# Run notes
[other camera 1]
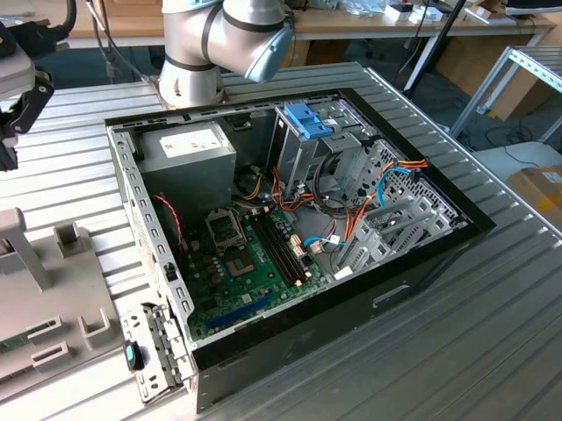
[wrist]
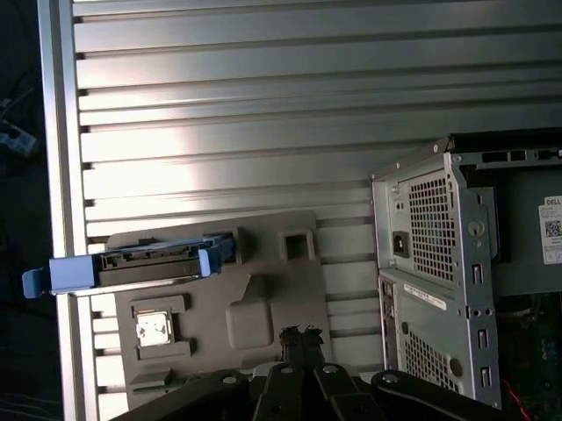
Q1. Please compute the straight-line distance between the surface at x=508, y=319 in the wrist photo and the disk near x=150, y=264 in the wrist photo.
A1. 35.0 centimeters

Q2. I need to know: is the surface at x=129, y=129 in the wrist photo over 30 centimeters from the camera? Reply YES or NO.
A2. YES

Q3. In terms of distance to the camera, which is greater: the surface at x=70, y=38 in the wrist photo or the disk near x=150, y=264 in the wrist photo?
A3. the surface at x=70, y=38 in the wrist photo

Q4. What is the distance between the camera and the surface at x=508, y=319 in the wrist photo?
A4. 35.1 centimeters

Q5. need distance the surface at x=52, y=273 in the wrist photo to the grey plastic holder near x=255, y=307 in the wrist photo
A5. 12.6 centimeters

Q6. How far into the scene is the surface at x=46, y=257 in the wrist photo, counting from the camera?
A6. 115.4 centimeters

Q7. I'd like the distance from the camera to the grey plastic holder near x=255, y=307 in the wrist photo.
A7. 22.6 centimeters

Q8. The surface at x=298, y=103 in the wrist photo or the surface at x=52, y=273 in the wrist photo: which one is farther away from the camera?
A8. the surface at x=298, y=103 in the wrist photo

